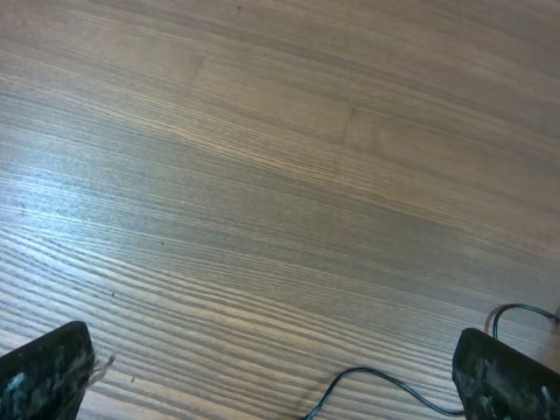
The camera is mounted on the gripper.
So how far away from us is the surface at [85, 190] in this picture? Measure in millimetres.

328 millimeters

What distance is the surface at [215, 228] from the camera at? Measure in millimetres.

342 millimeters

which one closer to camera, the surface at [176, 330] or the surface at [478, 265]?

the surface at [176, 330]

